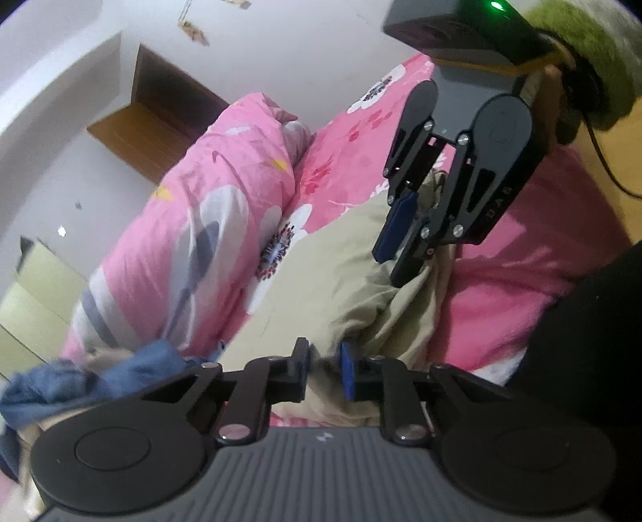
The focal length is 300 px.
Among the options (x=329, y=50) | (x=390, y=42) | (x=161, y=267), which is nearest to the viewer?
(x=161, y=267)

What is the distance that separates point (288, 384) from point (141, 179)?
3.242 m

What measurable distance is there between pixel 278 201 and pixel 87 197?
283.0cm

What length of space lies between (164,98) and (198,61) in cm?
80.5

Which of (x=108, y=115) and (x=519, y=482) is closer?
(x=519, y=482)

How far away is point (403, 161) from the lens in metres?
0.197

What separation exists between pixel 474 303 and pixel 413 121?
131mm

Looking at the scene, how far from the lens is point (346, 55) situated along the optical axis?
4.439ft

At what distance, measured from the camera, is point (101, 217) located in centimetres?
234.3

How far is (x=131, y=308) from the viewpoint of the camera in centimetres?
48.2

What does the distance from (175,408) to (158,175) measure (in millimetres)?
3043

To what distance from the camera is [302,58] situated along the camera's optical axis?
147.0 centimetres

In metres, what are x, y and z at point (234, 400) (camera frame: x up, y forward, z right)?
(-0.034, 0.074, -0.024)

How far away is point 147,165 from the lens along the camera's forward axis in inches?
95.52

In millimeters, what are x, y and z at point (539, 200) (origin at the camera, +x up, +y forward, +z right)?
(56, 178, 165)

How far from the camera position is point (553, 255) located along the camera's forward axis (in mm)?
156

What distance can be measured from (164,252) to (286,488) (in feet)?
1.812

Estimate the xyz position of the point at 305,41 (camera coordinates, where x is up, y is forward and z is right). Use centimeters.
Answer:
(136.0, 134.9, -10.0)

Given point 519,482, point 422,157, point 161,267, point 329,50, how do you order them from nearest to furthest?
point 519,482 → point 422,157 → point 161,267 → point 329,50

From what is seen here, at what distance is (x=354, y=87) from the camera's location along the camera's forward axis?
60.47 inches

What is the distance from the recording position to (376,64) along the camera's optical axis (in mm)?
1337

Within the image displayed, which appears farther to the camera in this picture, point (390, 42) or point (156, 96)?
point (156, 96)

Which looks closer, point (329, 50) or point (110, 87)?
point (329, 50)
